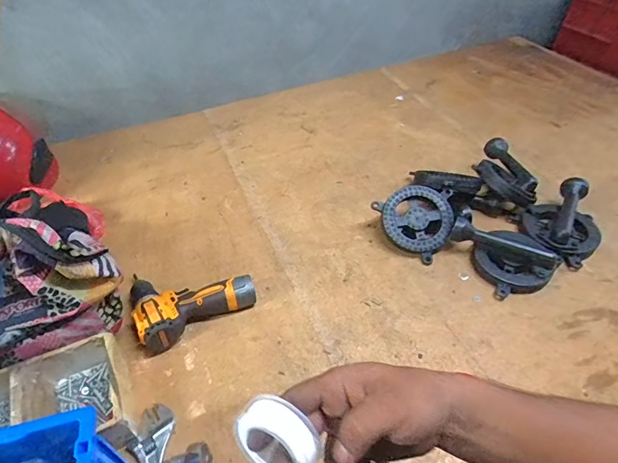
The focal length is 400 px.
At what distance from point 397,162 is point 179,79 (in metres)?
0.68

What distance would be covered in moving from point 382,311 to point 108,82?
0.93 m

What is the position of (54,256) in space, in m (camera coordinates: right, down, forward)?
(-0.328, 0.033, 0.484)

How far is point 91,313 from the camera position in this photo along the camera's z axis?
1.891 feet

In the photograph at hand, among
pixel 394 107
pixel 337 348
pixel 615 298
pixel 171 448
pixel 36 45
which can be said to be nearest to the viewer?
pixel 171 448

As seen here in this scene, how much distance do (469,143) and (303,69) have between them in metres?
0.63

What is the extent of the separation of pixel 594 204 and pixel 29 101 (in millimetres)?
1320

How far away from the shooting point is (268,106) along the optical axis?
122.3 cm

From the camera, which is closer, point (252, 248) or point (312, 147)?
point (252, 248)

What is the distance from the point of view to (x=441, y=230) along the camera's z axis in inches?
31.94

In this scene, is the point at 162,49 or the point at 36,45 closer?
the point at 36,45

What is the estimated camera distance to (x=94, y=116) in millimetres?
1061

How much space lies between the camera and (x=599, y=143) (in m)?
1.09

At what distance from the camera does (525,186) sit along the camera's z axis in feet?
2.82

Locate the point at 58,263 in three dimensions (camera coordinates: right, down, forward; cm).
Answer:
(-32.7, 4.2, 49.0)

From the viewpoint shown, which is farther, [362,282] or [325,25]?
[325,25]

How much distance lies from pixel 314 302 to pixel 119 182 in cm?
59.3

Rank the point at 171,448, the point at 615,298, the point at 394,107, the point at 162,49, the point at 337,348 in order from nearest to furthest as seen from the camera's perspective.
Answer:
the point at 171,448
the point at 337,348
the point at 615,298
the point at 162,49
the point at 394,107

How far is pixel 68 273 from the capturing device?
20.03 inches

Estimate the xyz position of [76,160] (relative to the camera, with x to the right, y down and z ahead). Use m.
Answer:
(-0.617, -0.189, 1.001)

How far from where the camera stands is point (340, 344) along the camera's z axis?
2.217 feet

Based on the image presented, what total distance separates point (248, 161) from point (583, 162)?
2.669 ft

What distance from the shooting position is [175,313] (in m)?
0.65
